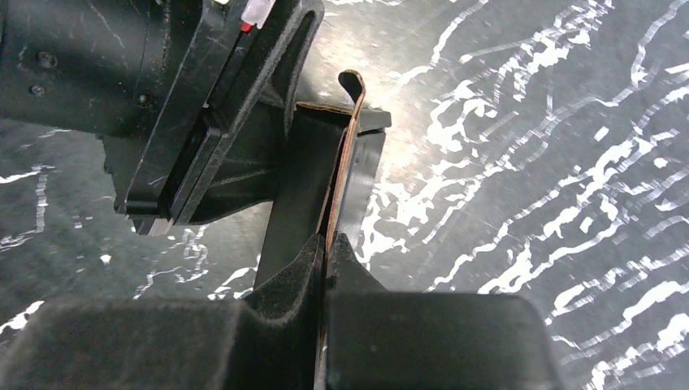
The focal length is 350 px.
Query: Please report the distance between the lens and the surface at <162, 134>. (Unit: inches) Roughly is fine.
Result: 4 in
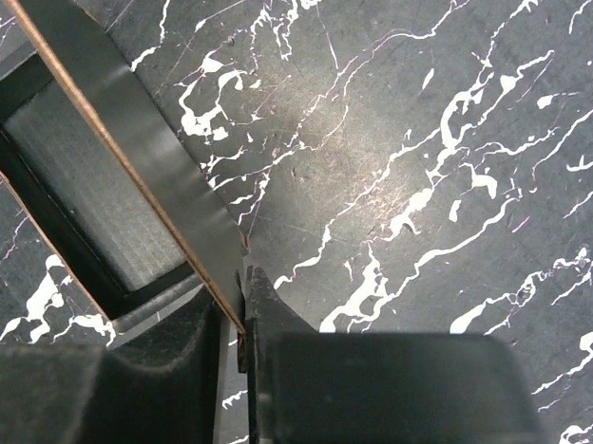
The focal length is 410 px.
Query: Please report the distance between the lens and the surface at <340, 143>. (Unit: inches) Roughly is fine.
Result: 8 in
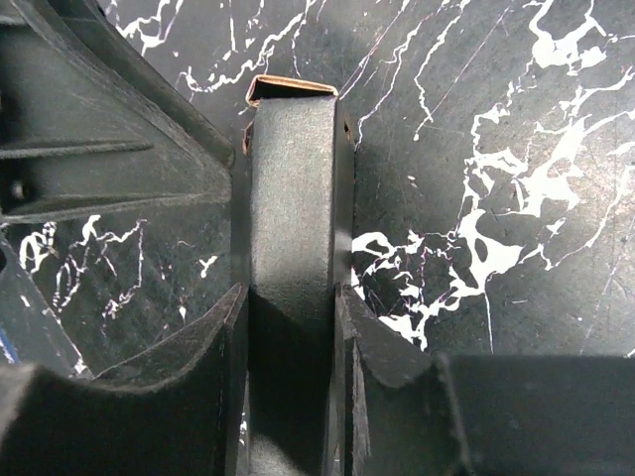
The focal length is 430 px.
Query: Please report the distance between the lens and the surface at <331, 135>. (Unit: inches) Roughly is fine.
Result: 5 in
